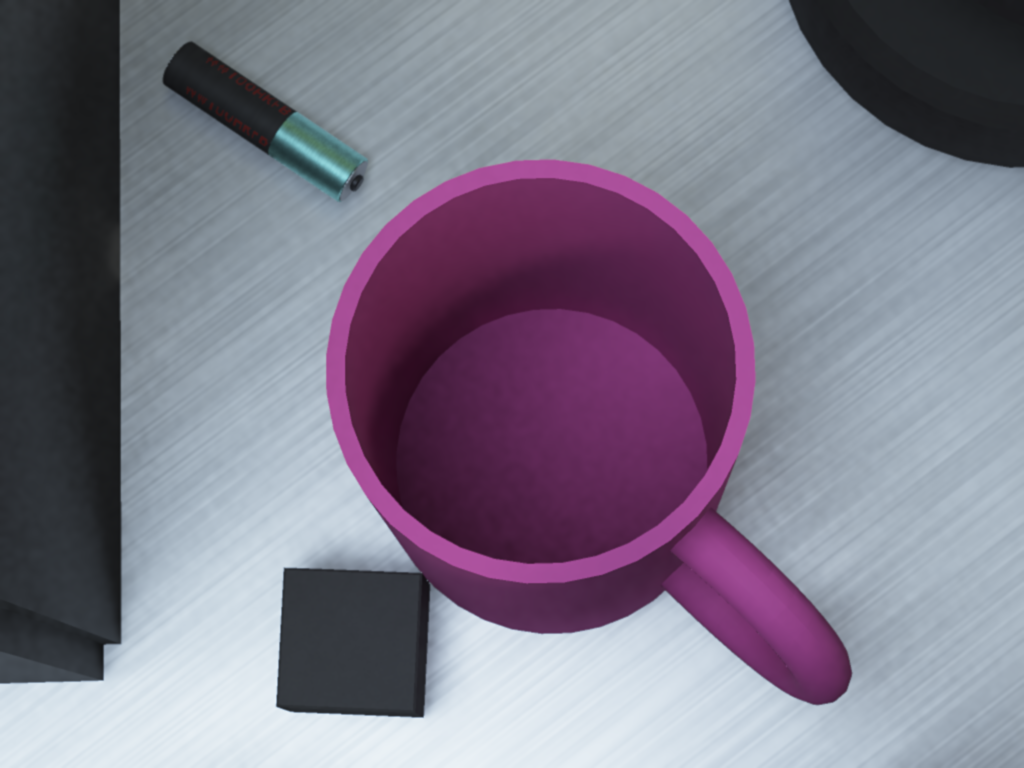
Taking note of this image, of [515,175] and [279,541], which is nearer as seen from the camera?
[515,175]

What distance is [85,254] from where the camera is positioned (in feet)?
1.644

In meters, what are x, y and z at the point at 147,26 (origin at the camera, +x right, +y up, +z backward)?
(-0.075, 0.073, -0.547)

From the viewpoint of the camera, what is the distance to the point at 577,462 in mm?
526

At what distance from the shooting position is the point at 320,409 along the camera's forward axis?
0.533 m

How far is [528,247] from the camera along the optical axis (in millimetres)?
473

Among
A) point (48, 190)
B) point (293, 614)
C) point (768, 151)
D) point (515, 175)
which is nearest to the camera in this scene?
point (515, 175)

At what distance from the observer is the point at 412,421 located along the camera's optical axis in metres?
0.528

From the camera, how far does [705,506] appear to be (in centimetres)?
41.4

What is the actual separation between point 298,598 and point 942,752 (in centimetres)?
12.9

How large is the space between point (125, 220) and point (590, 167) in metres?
0.149

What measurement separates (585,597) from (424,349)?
0.265 feet

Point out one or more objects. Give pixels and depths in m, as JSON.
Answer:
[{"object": "mug", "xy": [564, 413], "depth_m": 0.527}]

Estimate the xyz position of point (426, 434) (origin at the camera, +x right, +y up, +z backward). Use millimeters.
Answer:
(-17, -10, -527)

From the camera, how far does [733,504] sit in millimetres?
527

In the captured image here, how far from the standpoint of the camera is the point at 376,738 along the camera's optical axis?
0.522 m

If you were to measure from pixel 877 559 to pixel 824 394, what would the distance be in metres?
0.034

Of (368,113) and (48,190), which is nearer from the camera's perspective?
(48,190)
